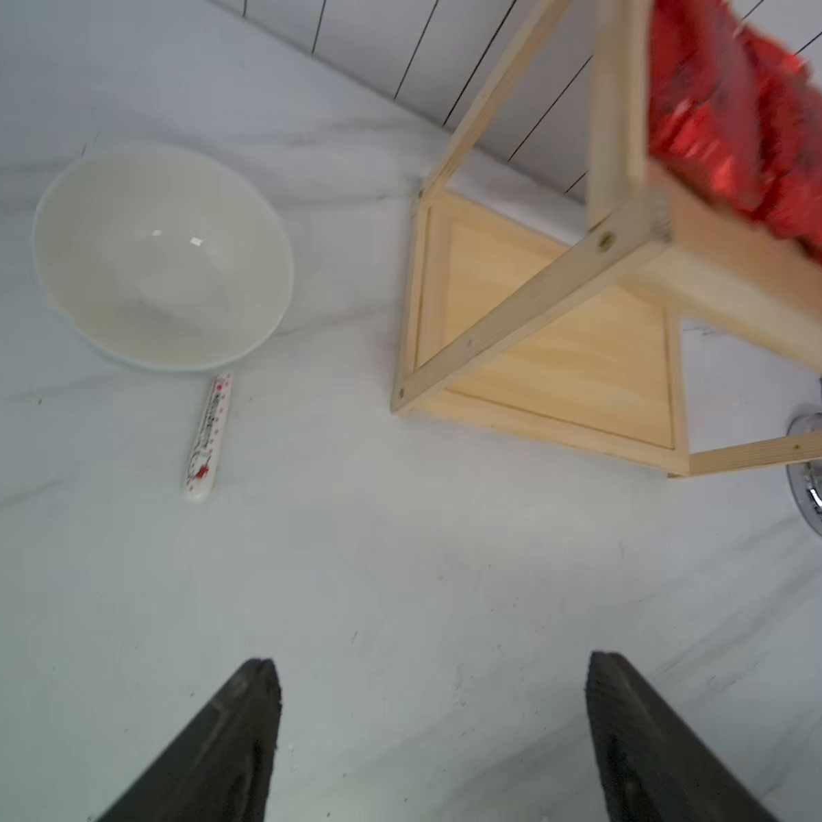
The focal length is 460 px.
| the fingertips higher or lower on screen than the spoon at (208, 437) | lower |
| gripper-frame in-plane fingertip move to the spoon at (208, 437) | left by 0.128 metres and down by 0.050 metres |
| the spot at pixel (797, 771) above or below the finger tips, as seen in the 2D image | below |
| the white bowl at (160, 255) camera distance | 0.283 metres |
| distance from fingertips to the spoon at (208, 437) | 0.226 metres |
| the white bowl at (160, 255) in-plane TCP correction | left by 0.159 metres and up by 0.041 metres |
